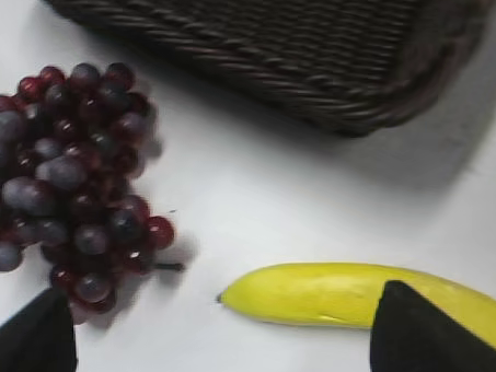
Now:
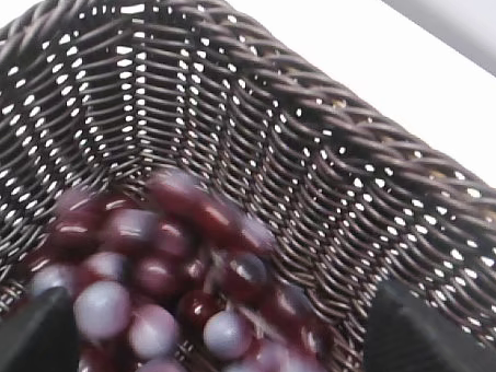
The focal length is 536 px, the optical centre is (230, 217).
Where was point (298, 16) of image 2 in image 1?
out of view
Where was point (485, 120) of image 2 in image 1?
out of view
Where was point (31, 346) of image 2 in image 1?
on the gripper
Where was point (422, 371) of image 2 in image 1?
on the gripper
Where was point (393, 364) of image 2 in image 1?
on the gripper
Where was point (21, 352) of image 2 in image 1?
on the gripper
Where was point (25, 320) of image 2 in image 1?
on the gripper
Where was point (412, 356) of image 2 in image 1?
on the gripper
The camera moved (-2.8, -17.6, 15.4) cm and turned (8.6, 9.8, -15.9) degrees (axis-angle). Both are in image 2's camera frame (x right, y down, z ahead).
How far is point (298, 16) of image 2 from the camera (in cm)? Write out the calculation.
Same point in image 1: out of view, so can't triangulate
Depth by eye ≈ 31.2 cm
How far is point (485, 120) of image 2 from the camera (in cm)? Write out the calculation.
Same point in image 1: out of view, so can't triangulate
Depth by eye ≈ 29.0 cm
